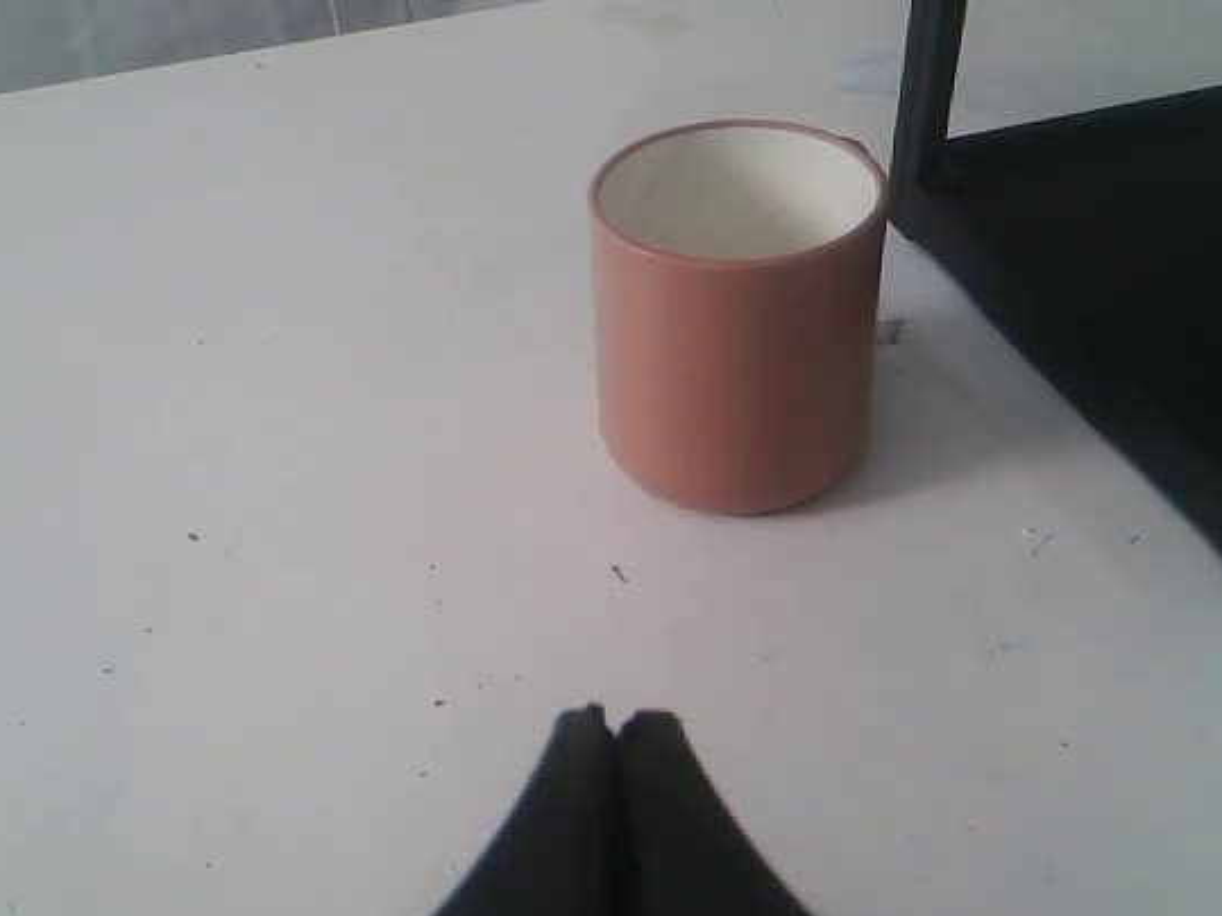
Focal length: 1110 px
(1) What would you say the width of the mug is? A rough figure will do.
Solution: 8cm
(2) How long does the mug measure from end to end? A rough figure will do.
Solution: 12cm
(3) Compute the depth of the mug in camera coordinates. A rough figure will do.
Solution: 28cm
